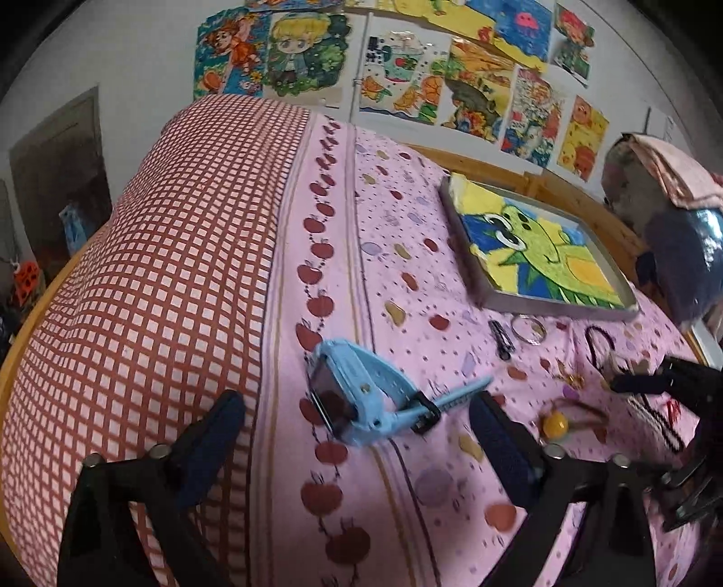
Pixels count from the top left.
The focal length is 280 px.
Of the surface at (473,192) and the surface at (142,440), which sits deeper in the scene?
surface at (473,192)
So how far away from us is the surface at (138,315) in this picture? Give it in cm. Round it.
11
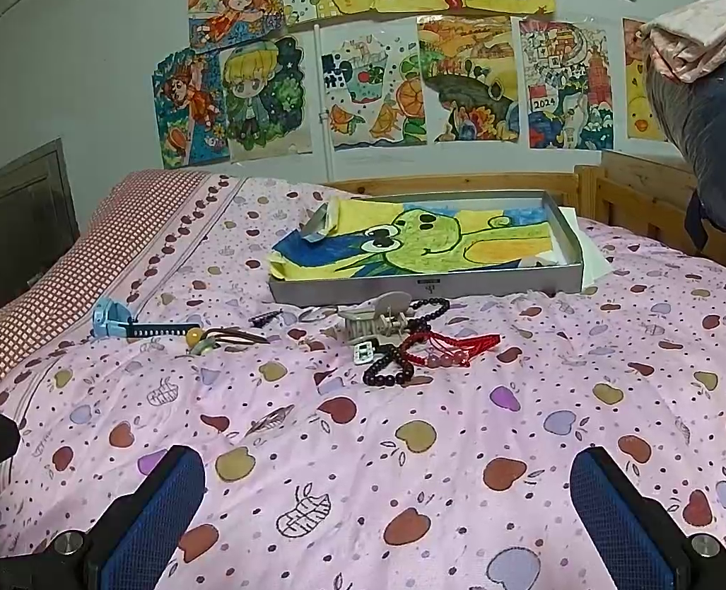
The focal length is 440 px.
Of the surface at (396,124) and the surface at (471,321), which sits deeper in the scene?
surface at (396,124)
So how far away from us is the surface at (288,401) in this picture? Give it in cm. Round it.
25
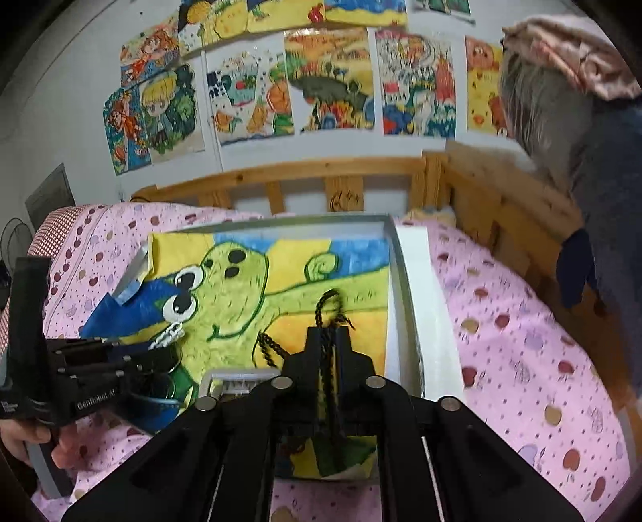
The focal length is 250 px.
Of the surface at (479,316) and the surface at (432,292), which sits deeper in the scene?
surface at (432,292)
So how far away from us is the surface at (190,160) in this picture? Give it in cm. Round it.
73
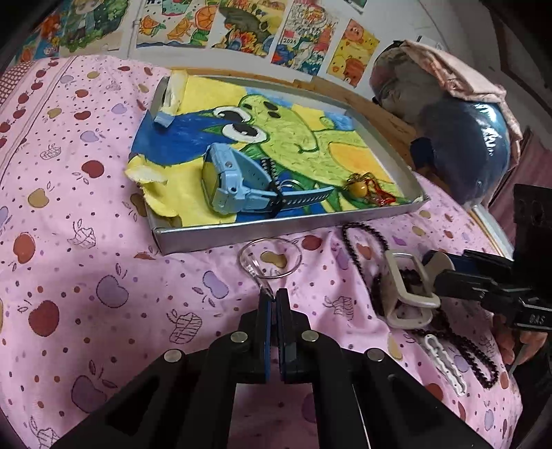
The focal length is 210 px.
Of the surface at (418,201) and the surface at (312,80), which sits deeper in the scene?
surface at (312,80)
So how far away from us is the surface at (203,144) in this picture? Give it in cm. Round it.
20
